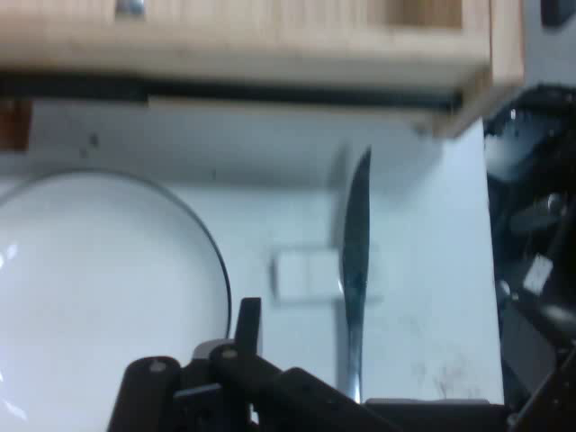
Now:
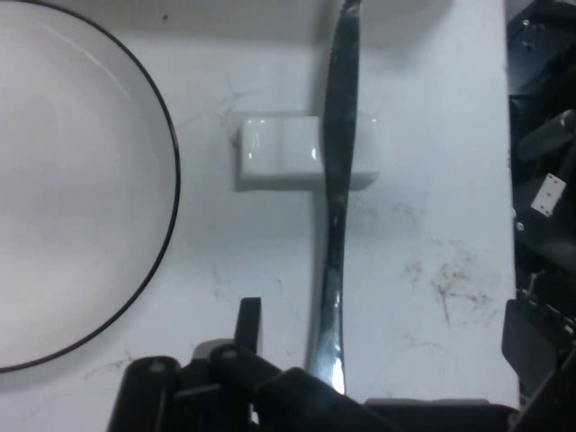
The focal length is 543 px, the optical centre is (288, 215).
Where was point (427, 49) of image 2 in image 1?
[420, 189]
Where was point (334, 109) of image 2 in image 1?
[349, 244]
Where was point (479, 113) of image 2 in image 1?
[465, 239]
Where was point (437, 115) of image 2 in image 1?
[432, 242]
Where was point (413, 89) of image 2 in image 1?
[411, 221]
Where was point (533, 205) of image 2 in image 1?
[525, 282]
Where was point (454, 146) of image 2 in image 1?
[446, 266]
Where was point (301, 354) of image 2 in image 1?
out of view
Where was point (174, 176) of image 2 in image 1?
[227, 303]
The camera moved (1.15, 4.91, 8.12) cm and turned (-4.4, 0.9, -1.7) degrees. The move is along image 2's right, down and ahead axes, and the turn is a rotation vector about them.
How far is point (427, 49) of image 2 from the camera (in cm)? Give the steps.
In image 1: (420, 189)
Lens distortion: small
Without the rotation = (420, 189) rotated by (4.4, -0.9, 1.7) degrees = (413, 151)
Disparity in y = 151 - 49 = 102 px
Pixels from centre = 151 - 215 = -64 px
Depth = (focal length * move down - pixels from centre * move ahead) / disparity = (543 * 4.91 - (-64) * 8.12) / 102 = (2666.13 - (-519.68)) / 102 = 3185.81 / 102 = 31.2 cm
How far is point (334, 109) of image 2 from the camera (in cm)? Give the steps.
In image 1: (349, 244)
Lens distortion: small
Without the rotation = (349, 244) rotated by (4.4, -0.9, 1.7) degrees = (340, 204)
Disparity in y = 204 - 109 = 95 px
Pixels from centre = 204 - 215 = -11 px
Depth = (focal length * move down - pixels from centre * move ahead) / disparity = (543 * 4.91 - (-11) * 8.12) / 95 = (2666.13 - (-89.32)) / 95 = 2755.45 / 95 = 29.0 cm
